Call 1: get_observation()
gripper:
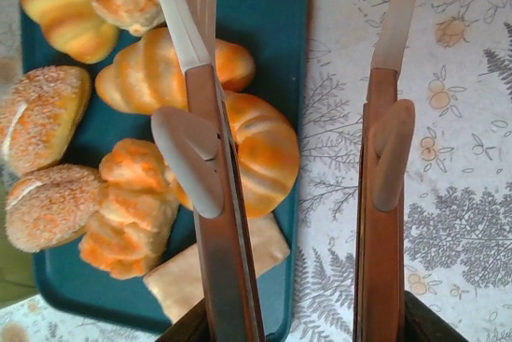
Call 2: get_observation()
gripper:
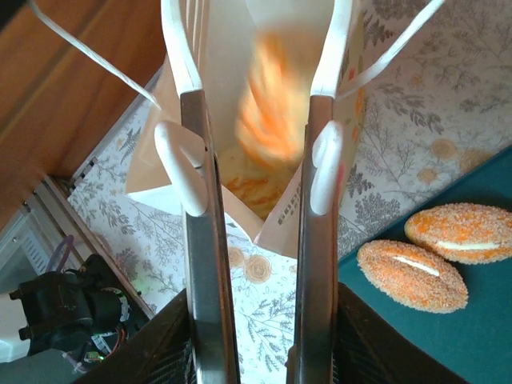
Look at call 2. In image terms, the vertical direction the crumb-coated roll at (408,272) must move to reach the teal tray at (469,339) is down.
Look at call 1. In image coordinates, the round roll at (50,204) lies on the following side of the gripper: left.
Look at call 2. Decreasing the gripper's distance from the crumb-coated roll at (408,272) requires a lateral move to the right.
